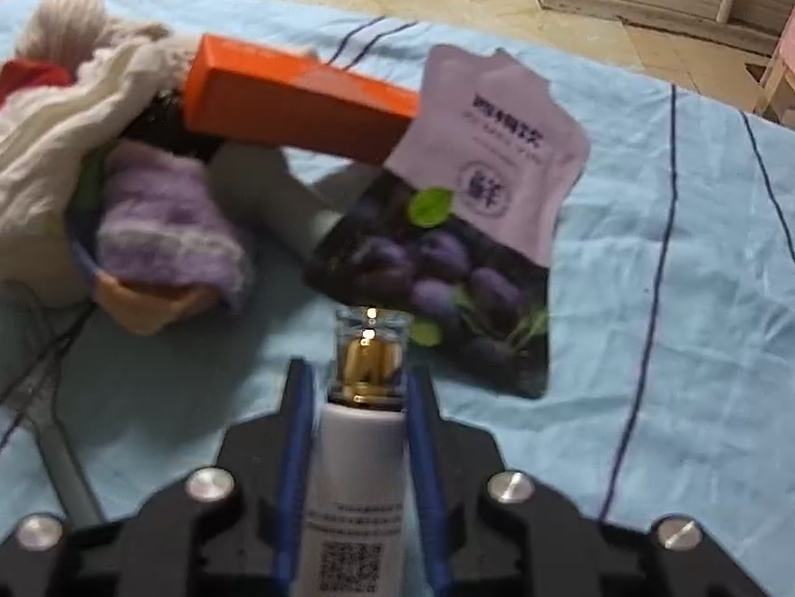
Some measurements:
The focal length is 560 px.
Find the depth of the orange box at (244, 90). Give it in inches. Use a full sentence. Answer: The z-distance from the camera to the orange box at (244, 90) is 6 in.
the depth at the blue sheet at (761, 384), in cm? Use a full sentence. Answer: From the lens, the blue sheet at (761, 384) is about 15 cm away.
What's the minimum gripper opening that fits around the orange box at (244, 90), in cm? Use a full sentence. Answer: Measured across, the orange box at (244, 90) comes to 3 cm.
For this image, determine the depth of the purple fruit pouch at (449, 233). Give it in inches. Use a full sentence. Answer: The purple fruit pouch at (449, 233) appears at a camera distance of 7 in.
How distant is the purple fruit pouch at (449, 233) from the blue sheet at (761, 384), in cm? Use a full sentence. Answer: Measured in 3D, the distance from the blue sheet at (761, 384) to the purple fruit pouch at (449, 233) is 12 cm.
